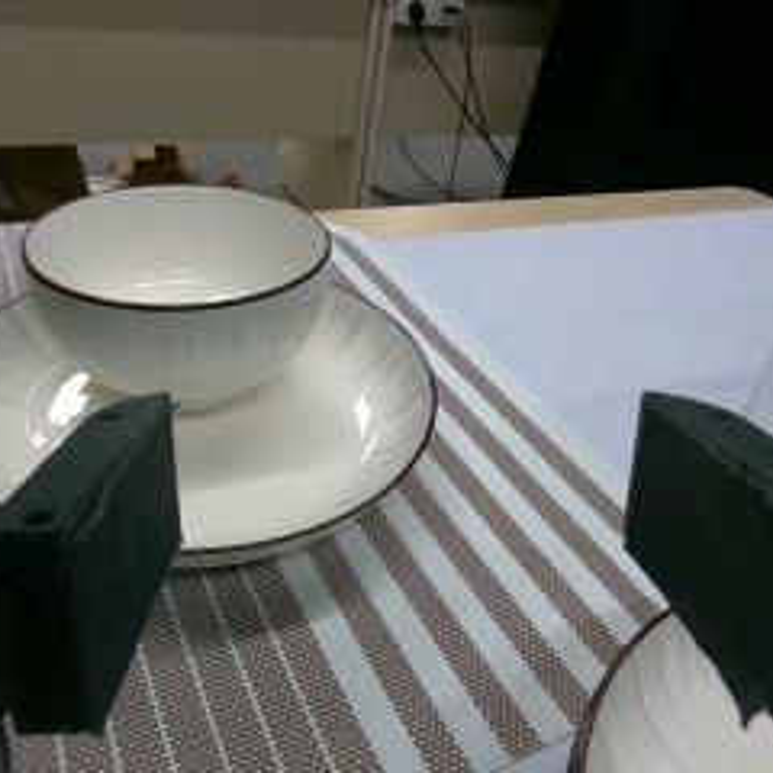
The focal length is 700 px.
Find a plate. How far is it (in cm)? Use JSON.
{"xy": [294, 455], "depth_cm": 27.2}
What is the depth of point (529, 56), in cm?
178.9
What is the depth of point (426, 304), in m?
0.392
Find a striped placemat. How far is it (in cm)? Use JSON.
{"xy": [407, 648], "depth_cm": 21.6}
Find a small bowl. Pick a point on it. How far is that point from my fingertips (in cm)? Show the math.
Where the fingertips would meet: pixel (405, 433), depth ~ 11.4 cm
Small bowl: pixel (175, 268), depth ~ 31.1 cm
Ahead = object depth - fingertip depth = 31.1 - 11.4 = 19.7 cm
Right of the fingertips ~ -8.5 cm
Down from the fingertips ~ -6.0 cm
Straight-line distance = sqrt(ahead**2 + right**2 + down**2) = sqrt(19.7**2 + (-8.5)**2 + (-6.0)**2) = 22.3 cm
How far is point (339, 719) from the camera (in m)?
0.196
